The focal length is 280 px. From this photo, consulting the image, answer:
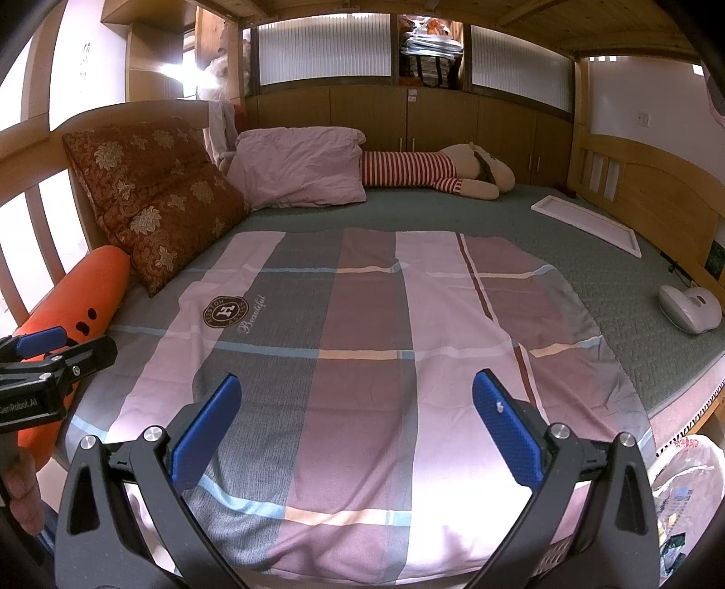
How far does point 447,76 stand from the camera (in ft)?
3.782

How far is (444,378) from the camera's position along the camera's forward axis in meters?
0.309

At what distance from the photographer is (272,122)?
117.9 centimetres

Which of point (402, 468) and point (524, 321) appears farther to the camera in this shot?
point (524, 321)

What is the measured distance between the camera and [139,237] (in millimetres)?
442

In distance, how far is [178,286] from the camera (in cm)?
48.3

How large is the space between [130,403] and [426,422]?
0.373 meters

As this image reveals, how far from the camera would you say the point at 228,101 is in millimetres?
1046

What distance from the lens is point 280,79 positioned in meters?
1.112

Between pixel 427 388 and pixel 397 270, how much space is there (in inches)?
10.23

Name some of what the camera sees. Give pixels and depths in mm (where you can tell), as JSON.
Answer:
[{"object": "clear plastic bag", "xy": [684, 490]}, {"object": "blanket", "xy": [385, 326], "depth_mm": 390}]

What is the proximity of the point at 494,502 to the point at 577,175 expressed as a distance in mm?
1777

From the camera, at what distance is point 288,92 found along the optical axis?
3.613 ft

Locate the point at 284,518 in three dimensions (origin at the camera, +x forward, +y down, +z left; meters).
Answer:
(0.180, 0.196, 0.065)

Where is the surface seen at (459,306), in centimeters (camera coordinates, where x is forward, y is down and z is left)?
(41.8, 1.9, -15.7)

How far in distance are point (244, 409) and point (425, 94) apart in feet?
4.800

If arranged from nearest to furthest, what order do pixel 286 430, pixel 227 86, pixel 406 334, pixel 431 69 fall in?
pixel 286 430 → pixel 406 334 → pixel 227 86 → pixel 431 69
